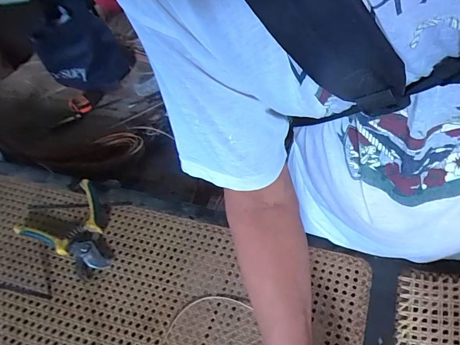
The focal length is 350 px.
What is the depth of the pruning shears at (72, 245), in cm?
58.5
